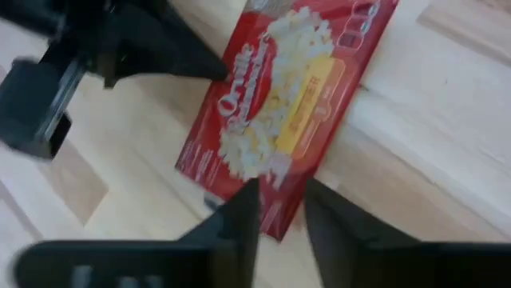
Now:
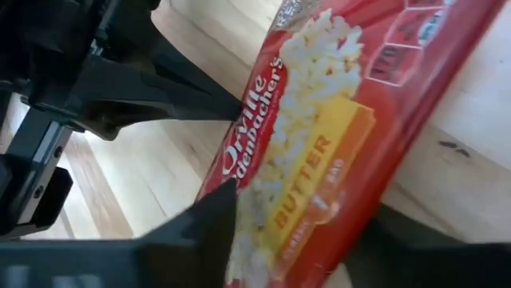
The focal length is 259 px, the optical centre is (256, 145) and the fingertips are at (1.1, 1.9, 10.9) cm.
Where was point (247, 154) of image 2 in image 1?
[249, 97]
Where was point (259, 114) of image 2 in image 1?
[253, 70]
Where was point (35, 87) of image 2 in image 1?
[67, 22]
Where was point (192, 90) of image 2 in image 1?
[197, 48]
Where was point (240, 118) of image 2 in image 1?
[230, 76]
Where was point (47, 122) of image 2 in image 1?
[68, 60]
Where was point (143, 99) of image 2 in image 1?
[160, 48]
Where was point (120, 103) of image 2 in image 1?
[138, 50]
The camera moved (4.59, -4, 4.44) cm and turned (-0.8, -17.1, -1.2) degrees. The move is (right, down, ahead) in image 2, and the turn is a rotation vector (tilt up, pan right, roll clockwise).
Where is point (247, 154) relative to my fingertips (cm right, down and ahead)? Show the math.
Match in image 1: (249, 97)
Lens distortion: small
Corrected for the turn = (249, 97) rotated by (0.8, 17.1, 1.2) degrees = (329, 92)
Disparity in x = 329 - 247 = 82 px
Pixels from centre = 329 - 256 = 73 px
Depth = (focal length * move right - pixels from centre * move ahead) / disparity = (259 * 4.59 - 73 * 4.44) / 82 = (1188.81 - 324.12) / 82 = 864.69 / 82 = 10.5 cm
Right of the camera = (x - centre x) * depth / focal length = (247 - 256) * 10.5 / 259 = -0.4 cm
Down from the camera = (y - centre y) * depth / focal length = (154 - 145) * 10.5 / 259 = 0.4 cm
Offset = (right, down, depth) - fingertips = (-0.4, 0.4, 10.5) - (1.1, 1.9, 10.9) = (-1.5, -1.5, -0.4) cm
Between the fingers? maybe
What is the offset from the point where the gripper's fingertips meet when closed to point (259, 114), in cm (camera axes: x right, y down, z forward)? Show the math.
Match in image 1: (253, 70)
Lens distortion: small
Corrected for the turn = (253, 70) rotated by (0.8, 17.1, 1.2) degrees = (334, 63)
Disparity in x = 334 - 259 = 75 px
Pixels from centre = 334 - 256 = 78 px
Depth = (focal length * move right - pixels from centre * move ahead) / disparity = (259 * 4.59 - 78 * 4.44) / 75 = (1188.81 - 346.32) / 75 = 842.49 / 75 = 11.2 cm
Right of the camera = (x - centre x) * depth / focal length = (259 - 256) * 11.2 / 259 = 0.1 cm
Down from the camera = (y - centre y) * depth / focal length = (114 - 145) * 11.2 / 259 = -1.3 cm
Offset = (right, down, depth) - fingertips = (0.1, -1.3, 11.2) - (1.1, 1.9, 10.9) = (-1.0, -3.2, 0.3) cm
Between the fingers? no
